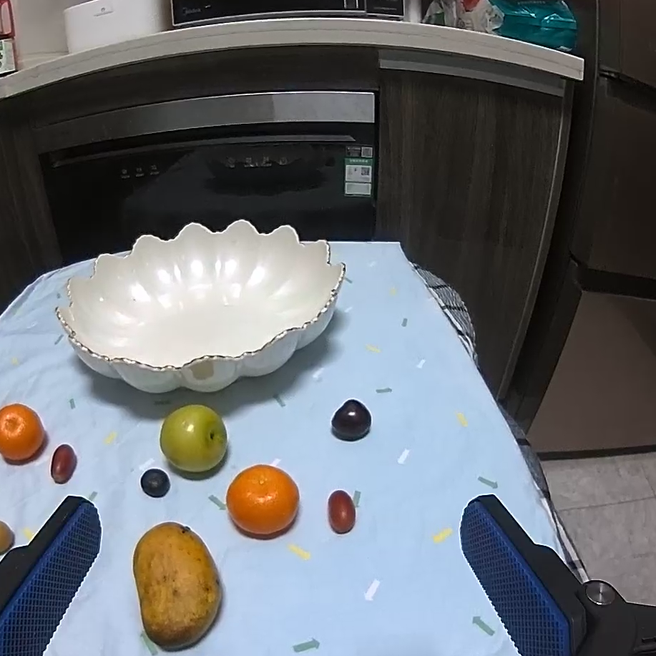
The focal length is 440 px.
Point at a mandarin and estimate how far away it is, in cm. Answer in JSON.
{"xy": [263, 498], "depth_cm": 25.5}
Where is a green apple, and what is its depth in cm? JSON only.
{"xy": [193, 438], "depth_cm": 29.2}
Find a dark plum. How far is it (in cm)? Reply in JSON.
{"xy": [350, 420], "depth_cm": 32.2}
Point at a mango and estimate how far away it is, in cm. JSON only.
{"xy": [175, 595], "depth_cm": 20.7}
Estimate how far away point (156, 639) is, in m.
0.196
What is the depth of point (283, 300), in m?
0.478
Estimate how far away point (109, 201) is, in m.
0.694
